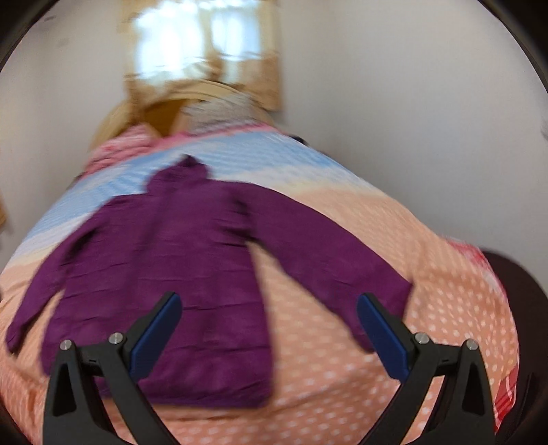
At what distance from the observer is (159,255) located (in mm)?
319

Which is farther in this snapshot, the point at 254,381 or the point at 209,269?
the point at 209,269

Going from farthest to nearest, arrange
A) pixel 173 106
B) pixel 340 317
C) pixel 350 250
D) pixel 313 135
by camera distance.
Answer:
pixel 313 135 → pixel 173 106 → pixel 350 250 → pixel 340 317

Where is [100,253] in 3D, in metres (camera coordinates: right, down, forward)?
(-0.376, 0.044, 0.356)

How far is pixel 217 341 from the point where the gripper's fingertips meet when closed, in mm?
113

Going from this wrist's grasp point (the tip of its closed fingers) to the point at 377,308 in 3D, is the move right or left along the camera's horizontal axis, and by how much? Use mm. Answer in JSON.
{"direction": "right", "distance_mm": 52}

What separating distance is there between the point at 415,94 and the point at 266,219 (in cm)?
112.5

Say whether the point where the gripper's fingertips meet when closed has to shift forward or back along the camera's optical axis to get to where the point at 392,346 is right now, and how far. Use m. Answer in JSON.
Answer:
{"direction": "back", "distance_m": 0.062}

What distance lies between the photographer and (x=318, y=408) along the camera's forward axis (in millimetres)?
142

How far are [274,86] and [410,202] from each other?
1.47 meters

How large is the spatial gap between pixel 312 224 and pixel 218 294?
175mm

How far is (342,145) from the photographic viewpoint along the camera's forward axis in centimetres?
160.7

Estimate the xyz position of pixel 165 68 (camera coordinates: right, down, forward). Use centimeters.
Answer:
(-86.9, -138.5, 118.9)

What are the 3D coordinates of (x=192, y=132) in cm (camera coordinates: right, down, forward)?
(-57.9, -77.0, 139.2)

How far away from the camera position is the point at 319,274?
0.25 metres

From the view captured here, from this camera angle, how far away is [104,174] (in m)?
1.10

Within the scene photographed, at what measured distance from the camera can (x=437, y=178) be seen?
2.618 feet

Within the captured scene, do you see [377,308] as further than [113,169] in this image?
No

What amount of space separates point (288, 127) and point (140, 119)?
1.39 metres

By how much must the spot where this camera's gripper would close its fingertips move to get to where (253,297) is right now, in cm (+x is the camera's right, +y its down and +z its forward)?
(-1.9, 3.7, 10.3)

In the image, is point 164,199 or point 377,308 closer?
point 377,308

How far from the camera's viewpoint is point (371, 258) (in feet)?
0.83

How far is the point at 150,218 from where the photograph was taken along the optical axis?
1.407 ft

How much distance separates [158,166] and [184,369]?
0.96m

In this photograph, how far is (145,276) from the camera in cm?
27.9

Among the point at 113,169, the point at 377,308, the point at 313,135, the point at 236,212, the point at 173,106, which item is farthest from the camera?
the point at 313,135

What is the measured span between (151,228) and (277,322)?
0.33 meters
